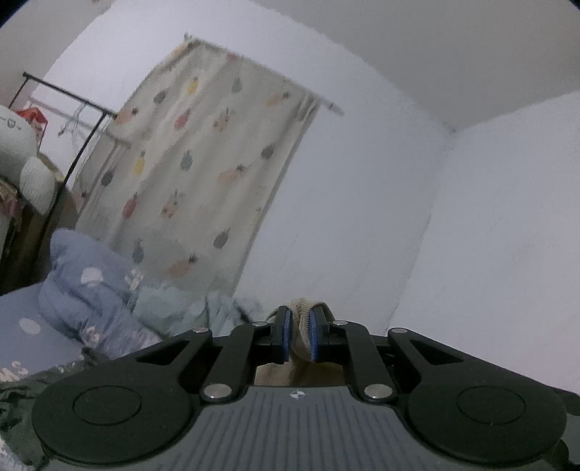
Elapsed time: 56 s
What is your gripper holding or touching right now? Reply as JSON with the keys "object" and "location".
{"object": "beige cloth", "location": "pinched between the two fingertips"}
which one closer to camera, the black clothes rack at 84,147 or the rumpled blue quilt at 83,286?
The rumpled blue quilt, by the look of it.
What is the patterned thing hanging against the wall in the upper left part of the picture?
A pale curtain with leaf-like spots
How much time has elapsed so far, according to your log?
56 seconds
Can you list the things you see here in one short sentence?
I see a patterned curtain, white walls, rumpled blue bedding, a black rack with things hanging on it, and a beige cloth between black gripper fingers.
